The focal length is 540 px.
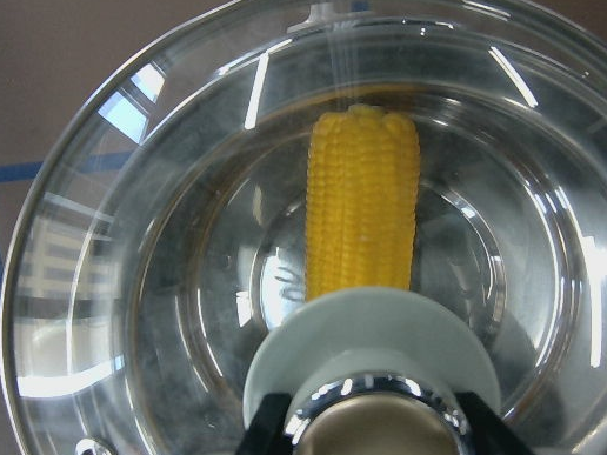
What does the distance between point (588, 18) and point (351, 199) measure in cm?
18.7

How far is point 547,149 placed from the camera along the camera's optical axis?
0.21 metres

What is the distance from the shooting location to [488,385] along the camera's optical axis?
146 millimetres

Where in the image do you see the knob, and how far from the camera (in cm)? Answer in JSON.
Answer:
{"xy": [379, 454], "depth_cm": 12.2}

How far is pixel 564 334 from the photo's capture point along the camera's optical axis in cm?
26.1

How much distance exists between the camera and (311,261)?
0.817ft

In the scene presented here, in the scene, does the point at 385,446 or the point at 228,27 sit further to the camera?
the point at 228,27

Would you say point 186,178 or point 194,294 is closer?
point 186,178

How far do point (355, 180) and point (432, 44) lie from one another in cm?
6.4

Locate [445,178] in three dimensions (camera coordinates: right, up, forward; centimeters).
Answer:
(7.3, 2.6, 27.7)

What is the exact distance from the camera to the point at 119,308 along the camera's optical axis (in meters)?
0.21

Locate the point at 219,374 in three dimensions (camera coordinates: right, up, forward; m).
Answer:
(-0.040, -0.069, 0.261)

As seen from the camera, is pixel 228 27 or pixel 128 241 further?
pixel 128 241

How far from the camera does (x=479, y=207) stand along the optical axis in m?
0.28

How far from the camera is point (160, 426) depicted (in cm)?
22.2

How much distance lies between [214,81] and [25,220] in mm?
77

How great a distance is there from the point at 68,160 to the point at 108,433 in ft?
0.33

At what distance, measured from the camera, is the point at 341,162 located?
229 millimetres
